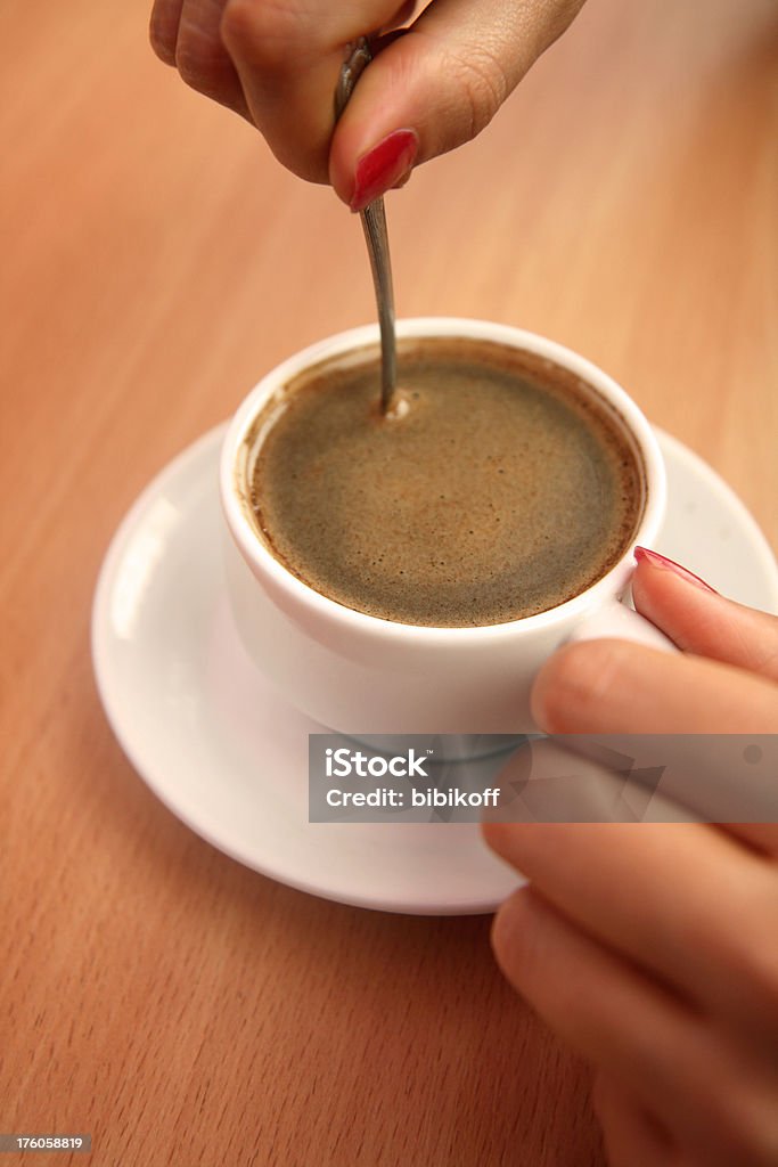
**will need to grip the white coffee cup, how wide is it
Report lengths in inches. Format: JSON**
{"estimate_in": 3}

